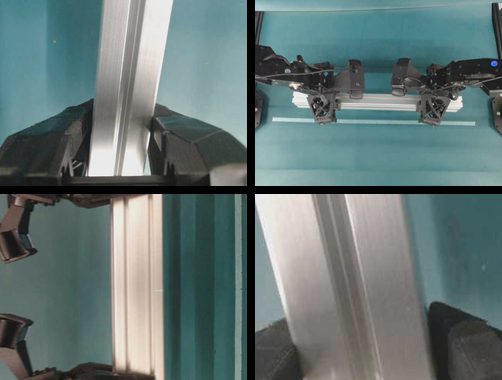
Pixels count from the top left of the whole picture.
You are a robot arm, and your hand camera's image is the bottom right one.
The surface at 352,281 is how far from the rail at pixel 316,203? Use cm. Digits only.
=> 2
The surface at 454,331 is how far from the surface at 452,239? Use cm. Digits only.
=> 15
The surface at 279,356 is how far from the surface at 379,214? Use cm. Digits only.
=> 4
